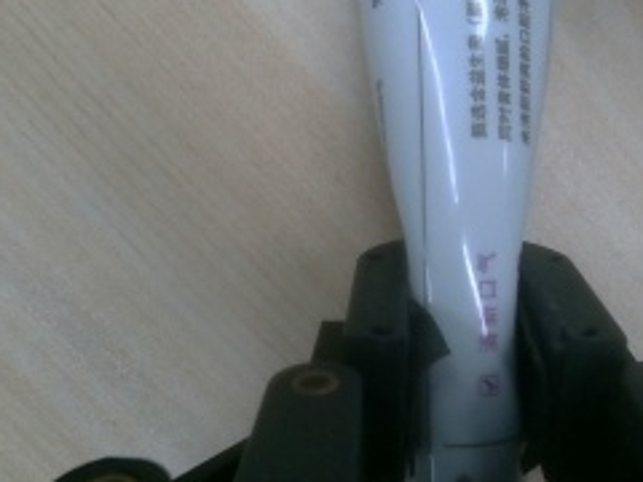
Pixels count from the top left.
the point at (376,228) depth value (centimetres) = 12
further back: the point at (124,298) or the point at (531,52) = point at (124,298)
the point at (427,336) distance from the point at (87,129) (centimetres) = 8
camera-to-point at (167,81) distance (centimetres) = 12
distance the point at (221,76) to the point at (124,298) (centimetres) = 5
